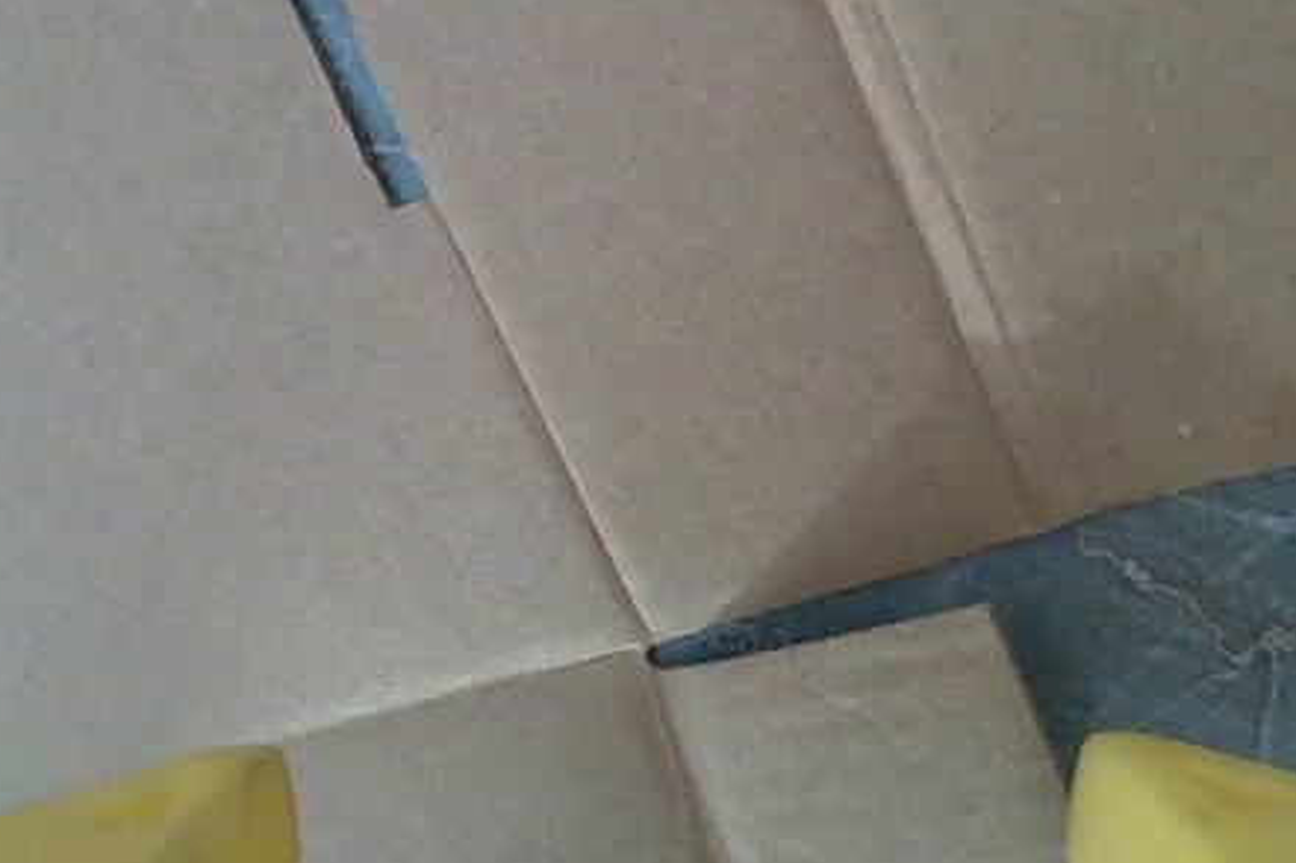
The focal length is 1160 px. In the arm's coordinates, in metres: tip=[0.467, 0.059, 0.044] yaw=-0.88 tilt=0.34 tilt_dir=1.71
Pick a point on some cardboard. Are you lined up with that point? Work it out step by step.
Cardboard: at (964, 116)
Going straight down, the gripper lands at: (742, 652)
Gap right in the image: about 0.018 m
Gap up in the image: about 0.053 m
Image right, in the arm's axes = (cos(yaw), sin(yaw)) = (cos(-0.88), sin(-0.88)) = (0.637, -0.771)
Image up, in the arm's axes = (-sin(yaw), cos(yaw)) = (0.771, 0.637)
Move = gap right * image right + gap up * image up = 0.018 * (0.637, -0.771) + 0.053 * (0.771, 0.637) = (0.052, 0.020) m
Target = tip + move = (0.467, 0.059) + (0.052, 0.020) = (0.519, 0.079) m
Distance to move = sqrt(0.052^2 + 0.020^2) = 0.056 m
Lined up (within 0.02 m)? 0.056 >= 0.02, so no
